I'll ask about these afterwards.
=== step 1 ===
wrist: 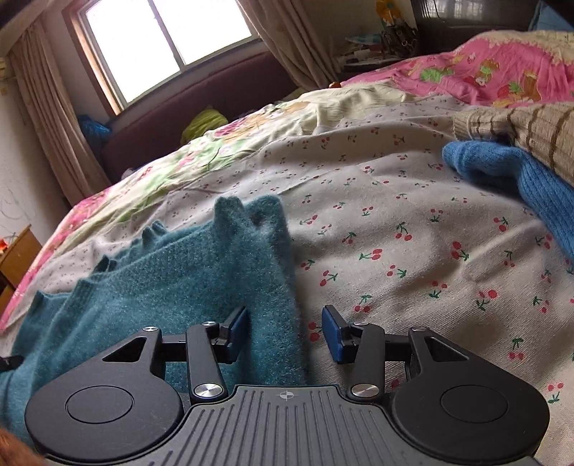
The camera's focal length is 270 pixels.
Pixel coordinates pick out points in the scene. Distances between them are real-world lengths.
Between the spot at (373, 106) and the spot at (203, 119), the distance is 147.8 cm.
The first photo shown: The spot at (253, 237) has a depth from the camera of 18.4 cm.
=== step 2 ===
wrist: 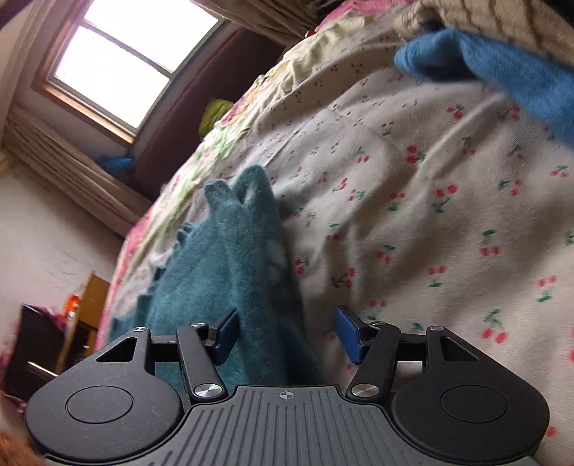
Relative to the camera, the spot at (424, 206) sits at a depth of 13.1 cm.
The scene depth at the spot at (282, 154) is 30.0 cm.
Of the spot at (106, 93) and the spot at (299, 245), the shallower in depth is the spot at (299, 245).
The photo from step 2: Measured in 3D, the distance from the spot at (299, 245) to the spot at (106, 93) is 259.5 cm.
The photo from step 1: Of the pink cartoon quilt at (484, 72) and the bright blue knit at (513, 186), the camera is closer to the bright blue knit.
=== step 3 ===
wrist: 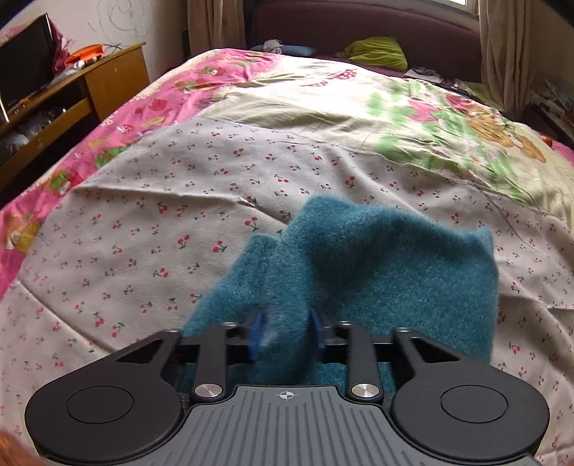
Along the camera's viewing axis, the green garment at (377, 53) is 118.2 cm out.
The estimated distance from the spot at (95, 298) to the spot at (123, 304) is 4.2 cm.
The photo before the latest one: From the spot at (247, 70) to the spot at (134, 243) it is 136.5 cm.
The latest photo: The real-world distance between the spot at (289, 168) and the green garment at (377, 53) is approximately 142.2 cm.
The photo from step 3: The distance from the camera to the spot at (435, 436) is 3.8 cm.
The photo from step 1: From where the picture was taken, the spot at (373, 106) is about 43.1 cm away.
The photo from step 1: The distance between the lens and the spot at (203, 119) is 157.7 cm.
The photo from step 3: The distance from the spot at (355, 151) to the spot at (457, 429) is 38.9 cm.
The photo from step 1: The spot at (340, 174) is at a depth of 27.4 cm.
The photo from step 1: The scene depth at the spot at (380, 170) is 25.9 cm.
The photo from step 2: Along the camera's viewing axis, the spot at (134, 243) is 110.3 cm out.
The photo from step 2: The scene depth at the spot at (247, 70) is 155.4 cm.
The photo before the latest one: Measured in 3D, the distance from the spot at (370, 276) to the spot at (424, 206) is 4.9 cm.
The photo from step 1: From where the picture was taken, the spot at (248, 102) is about 166.4 cm away.
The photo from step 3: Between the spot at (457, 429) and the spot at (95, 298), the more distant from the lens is the spot at (95, 298).
